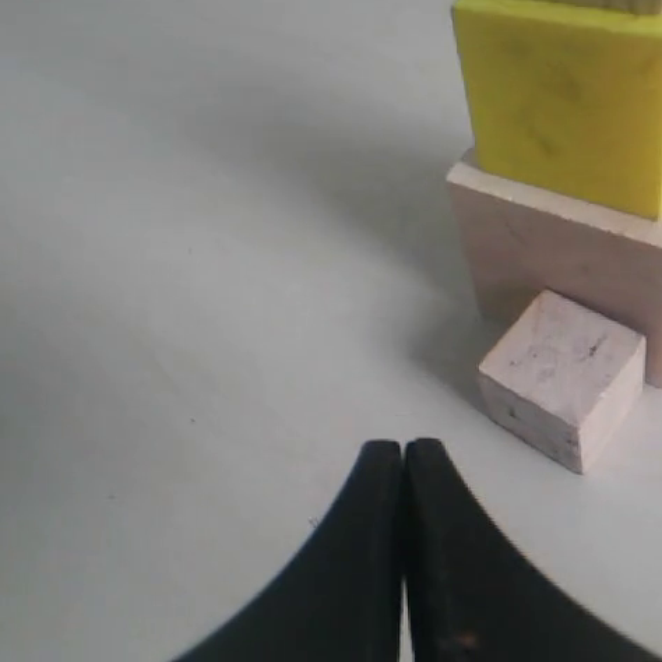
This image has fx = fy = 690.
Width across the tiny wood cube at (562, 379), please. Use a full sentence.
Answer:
The estimated width of the tiny wood cube at (562, 379) is 5.0 centimetres.
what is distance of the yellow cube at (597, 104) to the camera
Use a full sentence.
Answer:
Measured from the camera, the yellow cube at (597, 104) is 17.9 centimetres away.
